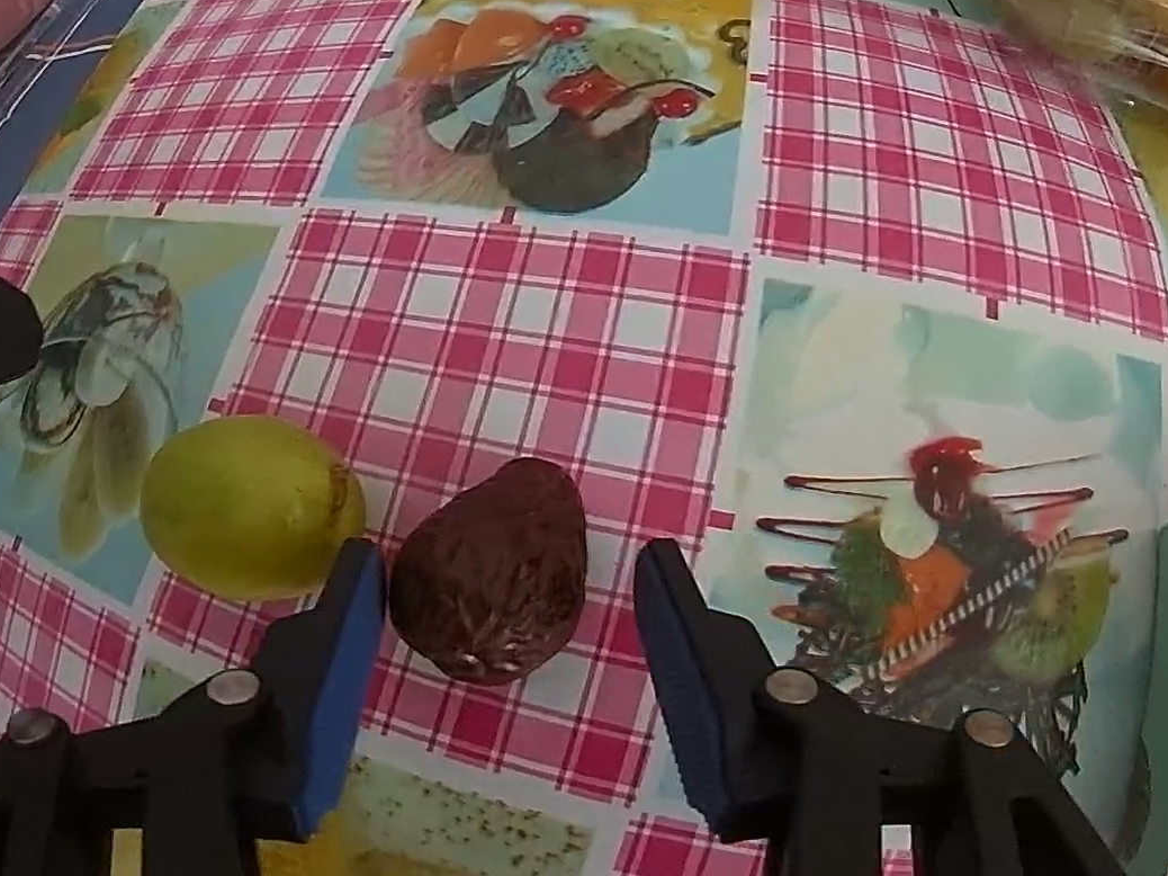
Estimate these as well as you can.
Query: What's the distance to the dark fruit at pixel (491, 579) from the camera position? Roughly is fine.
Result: 11 cm
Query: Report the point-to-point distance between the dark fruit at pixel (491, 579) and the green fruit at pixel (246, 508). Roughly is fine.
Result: 5 cm
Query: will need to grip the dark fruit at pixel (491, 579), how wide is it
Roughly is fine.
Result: 4 cm
